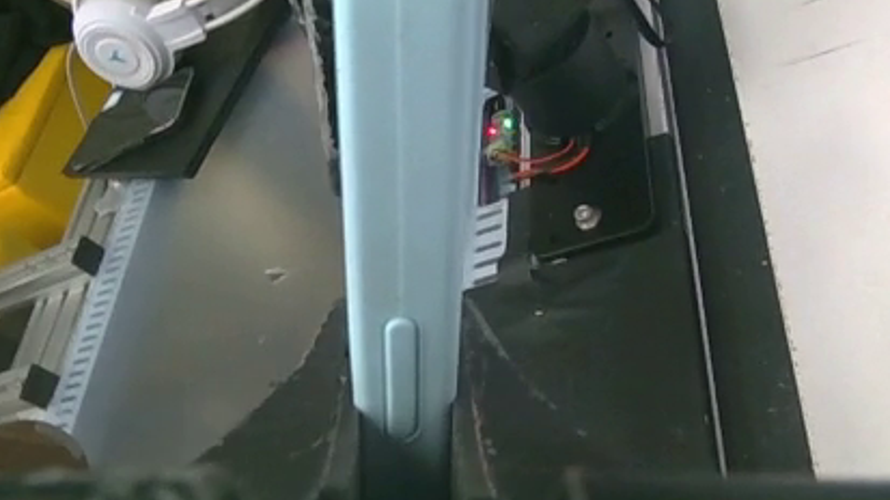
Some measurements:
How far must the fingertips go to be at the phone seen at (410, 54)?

84 mm

